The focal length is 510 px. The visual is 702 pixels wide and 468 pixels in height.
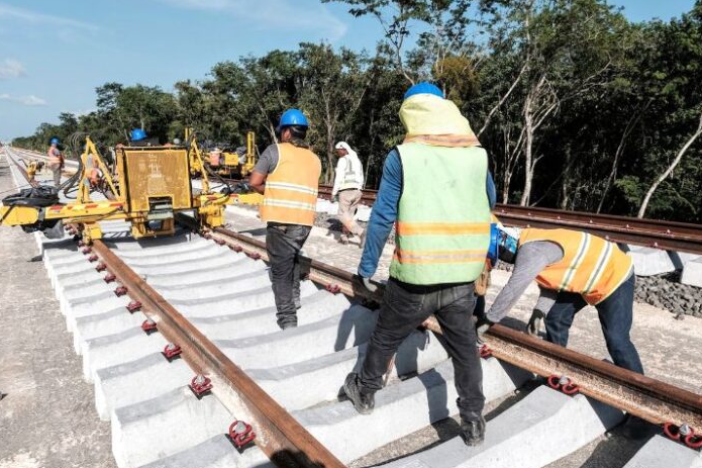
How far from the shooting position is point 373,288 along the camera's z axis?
13.5 feet

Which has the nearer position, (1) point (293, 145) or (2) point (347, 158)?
(1) point (293, 145)

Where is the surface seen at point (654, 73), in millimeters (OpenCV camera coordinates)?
(11929, -6310, 19187)

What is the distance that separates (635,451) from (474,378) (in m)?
0.99

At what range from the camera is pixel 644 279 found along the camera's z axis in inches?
222

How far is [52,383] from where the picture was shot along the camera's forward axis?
3.89m

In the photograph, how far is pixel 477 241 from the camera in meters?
2.29

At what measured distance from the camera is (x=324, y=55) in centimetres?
3009

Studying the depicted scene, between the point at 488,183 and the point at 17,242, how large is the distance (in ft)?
33.6

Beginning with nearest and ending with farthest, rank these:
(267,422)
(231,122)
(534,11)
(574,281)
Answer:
(267,422) < (574,281) < (534,11) < (231,122)

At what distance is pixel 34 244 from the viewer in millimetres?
9755

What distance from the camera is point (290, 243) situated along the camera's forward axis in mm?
4027

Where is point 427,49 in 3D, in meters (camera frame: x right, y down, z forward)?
(3.35, -7.91, 21.68)

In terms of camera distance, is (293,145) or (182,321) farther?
(293,145)

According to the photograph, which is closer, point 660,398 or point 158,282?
point 660,398

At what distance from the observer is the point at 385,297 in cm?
251

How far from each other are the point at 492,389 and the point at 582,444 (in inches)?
24.4

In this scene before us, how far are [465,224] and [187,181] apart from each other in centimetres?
598

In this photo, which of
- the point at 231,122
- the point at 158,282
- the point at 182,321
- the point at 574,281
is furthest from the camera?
the point at 231,122

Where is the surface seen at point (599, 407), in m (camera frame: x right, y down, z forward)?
(1.39, 0.97, 2.77)

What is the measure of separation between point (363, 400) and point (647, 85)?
21719 millimetres

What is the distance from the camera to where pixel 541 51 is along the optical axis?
1836 centimetres

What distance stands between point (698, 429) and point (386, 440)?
1520 mm
